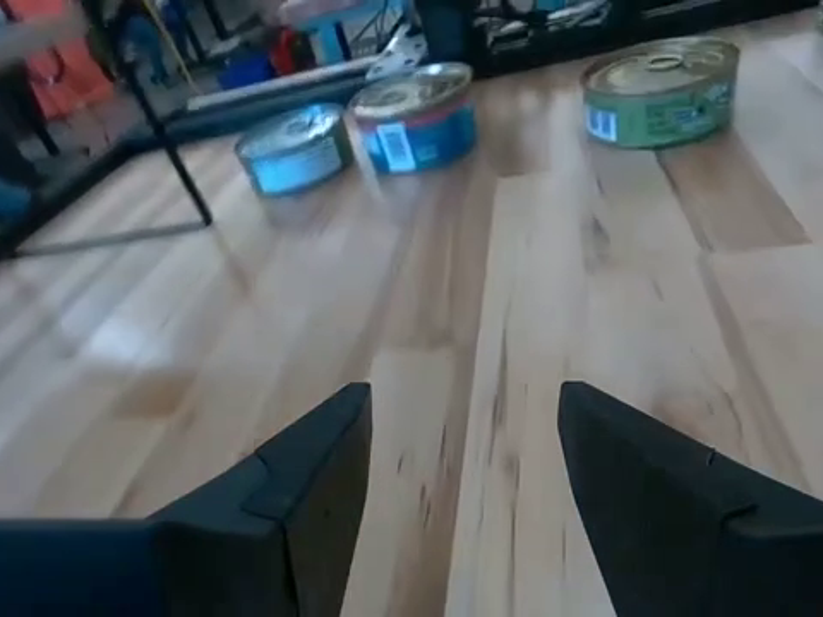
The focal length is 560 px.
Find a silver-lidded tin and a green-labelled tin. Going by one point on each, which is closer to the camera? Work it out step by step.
Silver-lidded tin: pixel (294, 151), depth ≈ 38.2 cm
Green-labelled tin: pixel (660, 86), depth ≈ 29.7 cm
Depths: 29.7 < 38.2
Closer to the camera: green-labelled tin
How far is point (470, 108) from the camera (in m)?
0.364
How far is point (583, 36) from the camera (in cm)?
45.6
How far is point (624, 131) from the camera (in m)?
0.311
